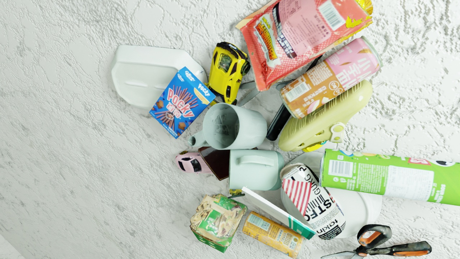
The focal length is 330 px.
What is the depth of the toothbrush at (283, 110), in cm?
59.0
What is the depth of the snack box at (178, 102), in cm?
67.7
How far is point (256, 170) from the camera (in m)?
0.615
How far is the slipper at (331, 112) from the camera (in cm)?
55.6
